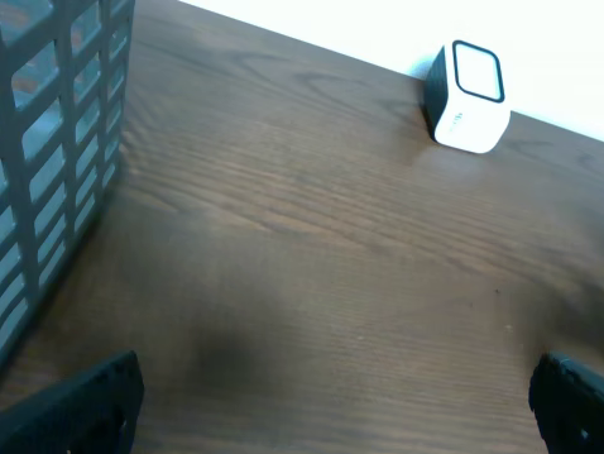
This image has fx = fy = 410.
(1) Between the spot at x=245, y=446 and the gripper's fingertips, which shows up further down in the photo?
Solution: The spot at x=245, y=446
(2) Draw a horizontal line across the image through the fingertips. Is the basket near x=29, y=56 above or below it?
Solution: Above
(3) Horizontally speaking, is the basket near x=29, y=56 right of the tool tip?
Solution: Nope
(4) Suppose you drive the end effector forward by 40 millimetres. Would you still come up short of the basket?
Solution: Yep
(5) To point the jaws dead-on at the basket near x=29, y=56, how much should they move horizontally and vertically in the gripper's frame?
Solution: 89 millimetres to the left, then 65 millimetres up
